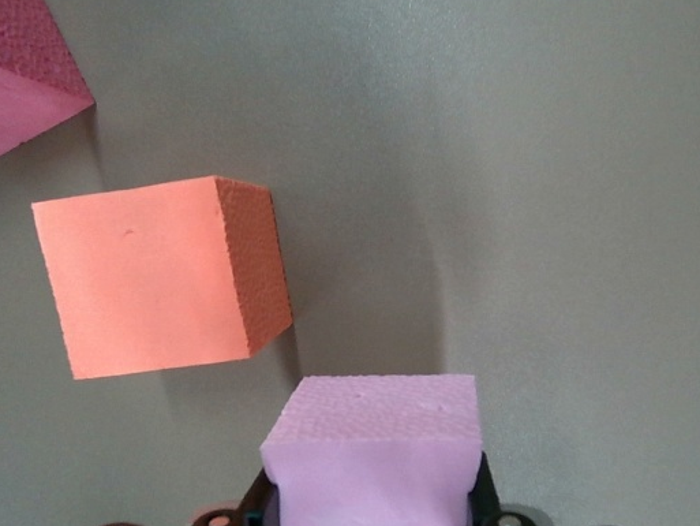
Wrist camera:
Suppose the picture is spun 180°: on which side of the pink block at pixel column 373, row 441 does the orange block at pixel column 161, row 291 land, right or left?
(A) left
(B) right
Answer: (B) right
After trading the spots of the pink block at pixel column 373, row 441 and the orange block at pixel column 161, row 291, which way would the orange block at pixel column 161, row 291 have moved in the picture, left or right?
(A) left
(B) right
Answer: (B) right
